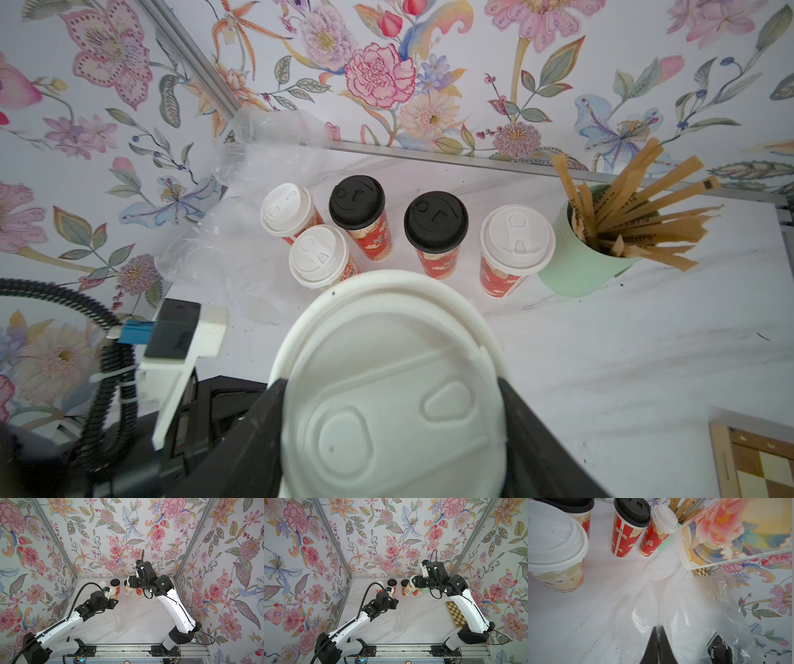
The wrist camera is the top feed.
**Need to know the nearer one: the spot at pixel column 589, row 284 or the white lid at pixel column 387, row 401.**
The white lid at pixel column 387, row 401

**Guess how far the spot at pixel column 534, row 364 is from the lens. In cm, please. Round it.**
44 centimetres

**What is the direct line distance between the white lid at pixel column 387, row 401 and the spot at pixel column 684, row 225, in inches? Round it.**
15 inches

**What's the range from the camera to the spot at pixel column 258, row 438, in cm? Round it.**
7 centimetres

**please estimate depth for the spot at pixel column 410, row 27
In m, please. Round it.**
0.47 metres

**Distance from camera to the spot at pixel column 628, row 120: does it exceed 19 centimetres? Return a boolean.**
True

